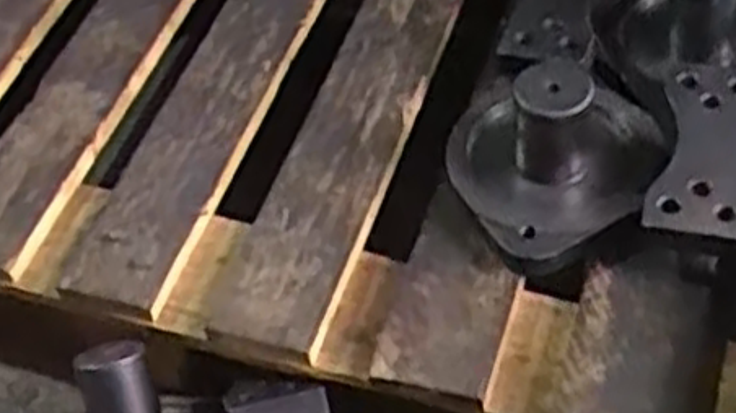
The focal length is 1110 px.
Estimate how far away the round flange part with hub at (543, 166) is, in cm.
71.3
